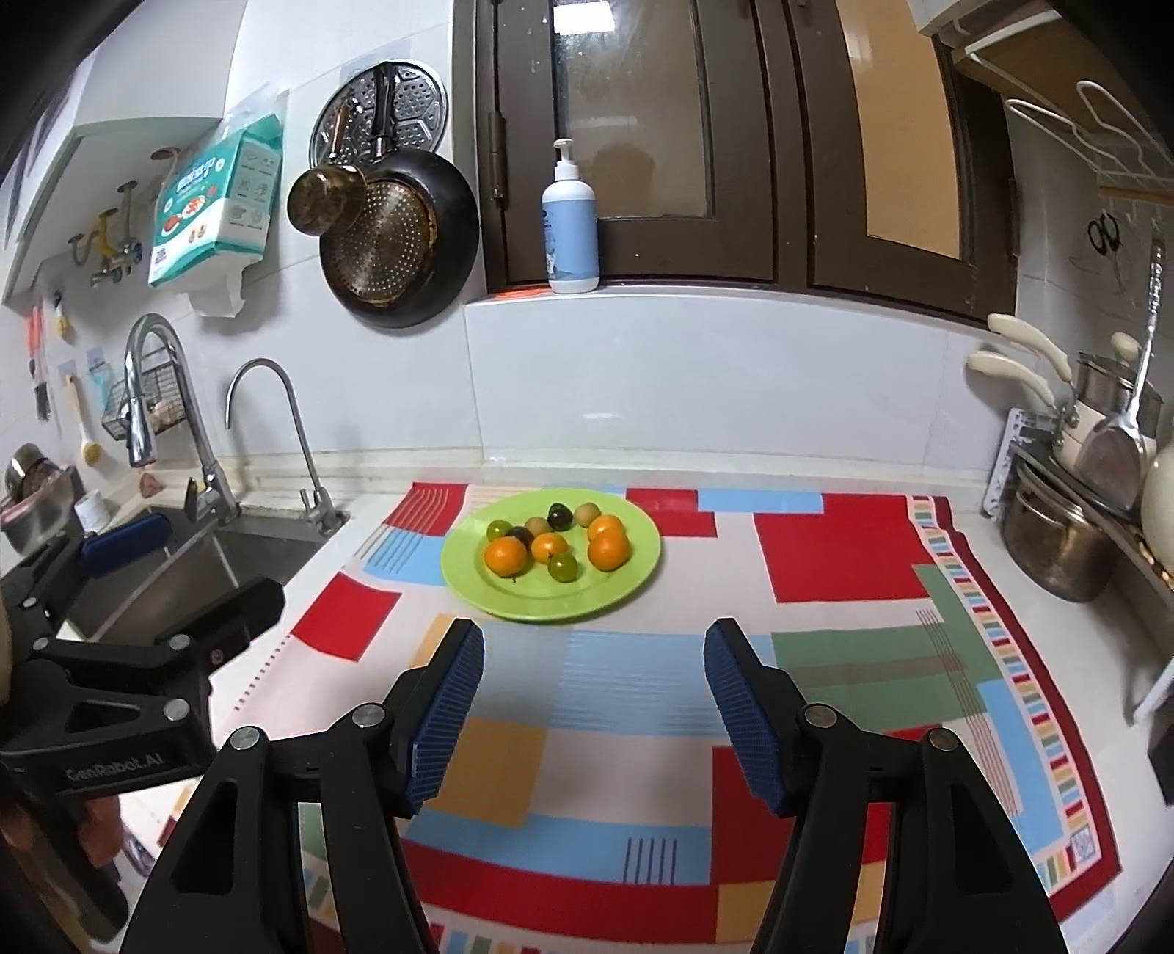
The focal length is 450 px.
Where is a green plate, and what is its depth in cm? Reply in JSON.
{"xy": [532, 597], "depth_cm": 39.7}
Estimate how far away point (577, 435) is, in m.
0.543
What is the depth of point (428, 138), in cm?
37.0
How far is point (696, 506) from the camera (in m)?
0.518
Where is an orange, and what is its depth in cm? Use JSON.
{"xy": [609, 551], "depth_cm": 41.5}
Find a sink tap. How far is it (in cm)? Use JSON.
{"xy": [320, 514], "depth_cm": 53.1}
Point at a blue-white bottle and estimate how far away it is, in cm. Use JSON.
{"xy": [569, 200], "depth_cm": 40.6}
